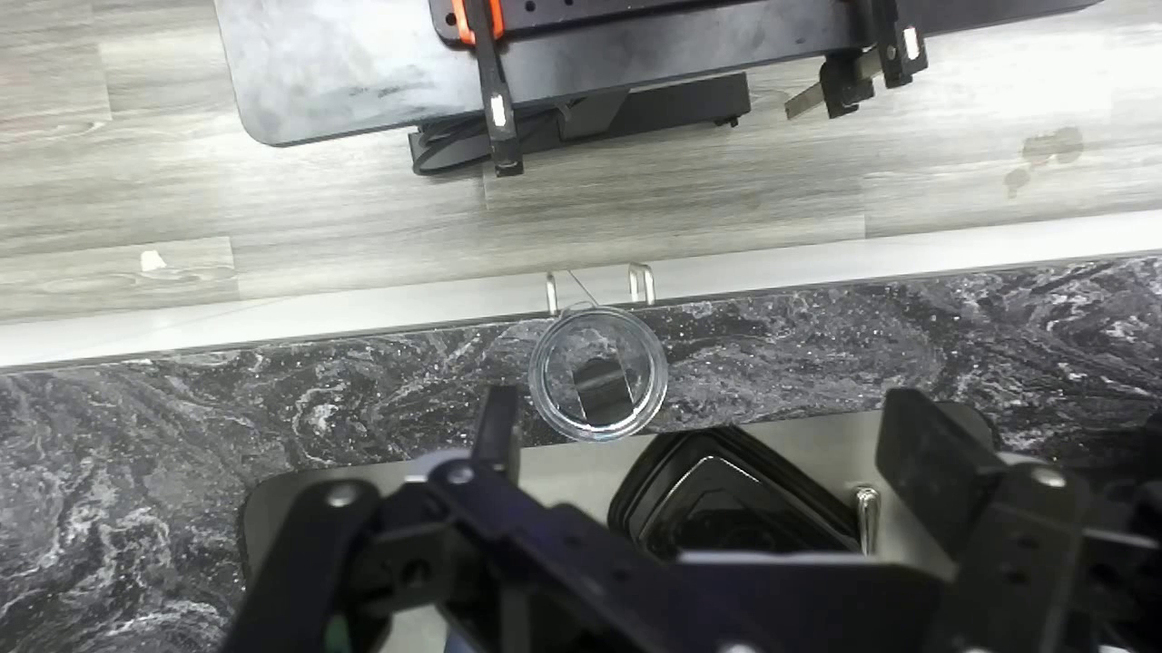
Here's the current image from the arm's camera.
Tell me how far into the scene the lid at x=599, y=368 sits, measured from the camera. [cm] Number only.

42.9

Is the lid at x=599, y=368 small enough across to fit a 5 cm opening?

nope

